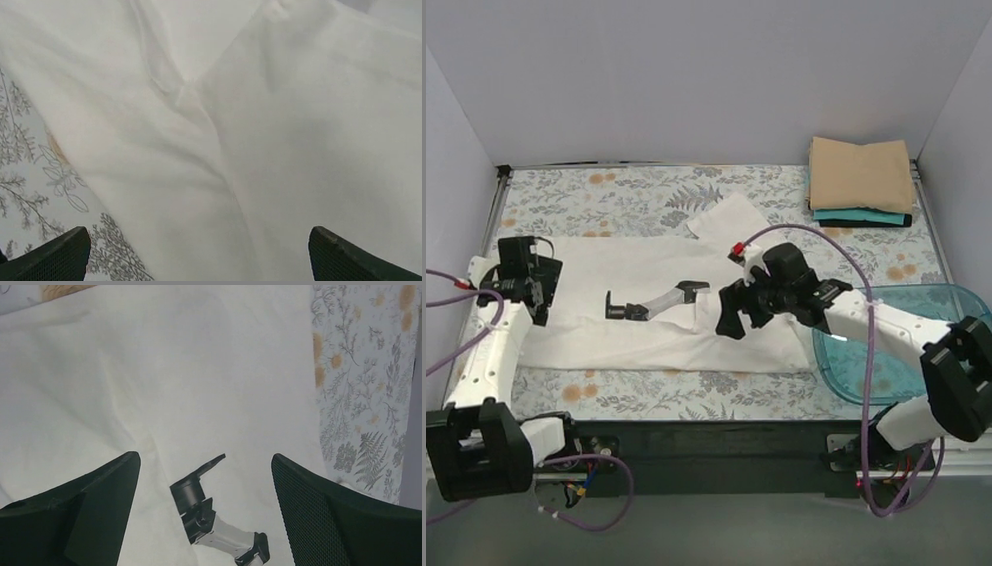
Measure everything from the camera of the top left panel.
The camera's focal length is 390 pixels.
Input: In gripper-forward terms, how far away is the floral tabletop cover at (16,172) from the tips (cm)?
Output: 12 cm
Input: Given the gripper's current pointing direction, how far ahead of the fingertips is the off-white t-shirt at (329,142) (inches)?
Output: 3 in
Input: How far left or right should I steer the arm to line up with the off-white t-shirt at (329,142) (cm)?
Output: 7 cm to the right
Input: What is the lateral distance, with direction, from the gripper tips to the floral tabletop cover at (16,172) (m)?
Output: 0.14 m to the left
